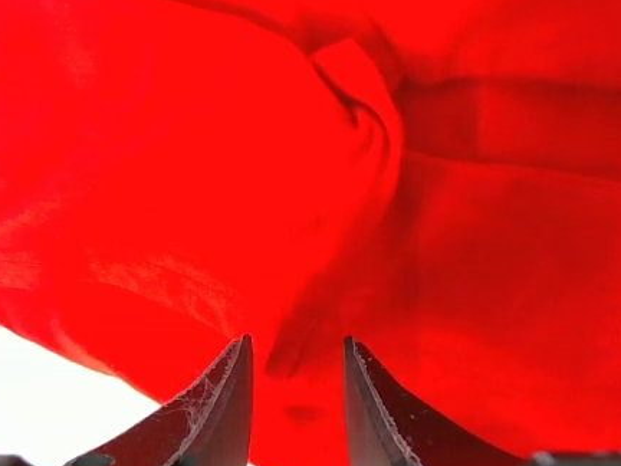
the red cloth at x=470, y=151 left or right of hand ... right
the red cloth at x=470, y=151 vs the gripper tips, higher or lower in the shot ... higher
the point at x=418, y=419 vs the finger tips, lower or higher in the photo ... lower
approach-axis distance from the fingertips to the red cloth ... 1 in
